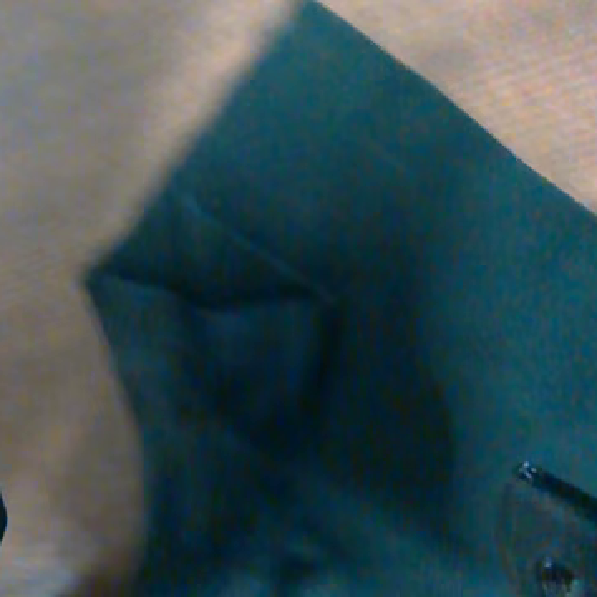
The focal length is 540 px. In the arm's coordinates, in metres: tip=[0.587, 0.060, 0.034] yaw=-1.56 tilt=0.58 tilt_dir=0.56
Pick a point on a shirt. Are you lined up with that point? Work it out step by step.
Shirt: pixel (466, 299)
Spot straight below the gripper: (295, 449)
Error right in the image ≈ 0.039 m
Error up in the image ≈ 0.037 m
Image right, in the arm's axes = (cos(yaw), sin(yaw)) = (cos(-1.56), sin(-1.56)) = (0.011, -1.000)
Image up, in the arm's axes = (-sin(yaw), cos(yaw)) = (1.000, 0.011)
Move = error right × image right + error up × image up = 0.039 × (0.011, -1.000) + 0.037 × (1.000, 0.011) = (0.037, -0.039) m
Target = tip + move = (0.587, 0.060) + (0.037, -0.039) = (0.624, 0.021) m
Distance to move = √(0.037² + (-0.039)²) = 0.054 m
Lined up (within 0.02 m)? 0.054 ≥ 0.02, so no
